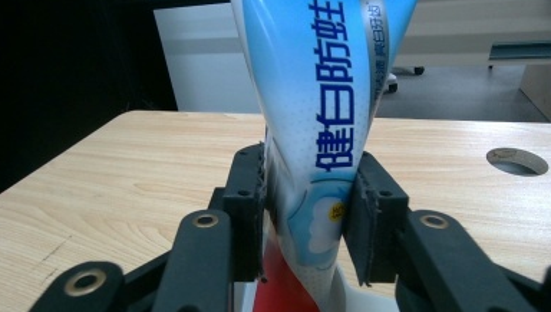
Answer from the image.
Input: What distance separates the point at (x=69, y=84) from the camera?
Output: 1.3 m
